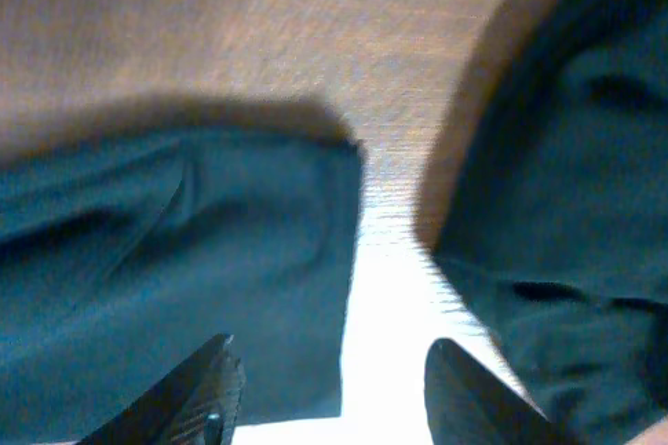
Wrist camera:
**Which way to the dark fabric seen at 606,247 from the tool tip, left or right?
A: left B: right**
B

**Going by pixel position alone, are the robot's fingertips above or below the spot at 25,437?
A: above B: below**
A

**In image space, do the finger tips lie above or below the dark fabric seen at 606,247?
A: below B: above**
A

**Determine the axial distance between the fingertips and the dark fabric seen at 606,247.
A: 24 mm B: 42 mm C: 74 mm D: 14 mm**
C

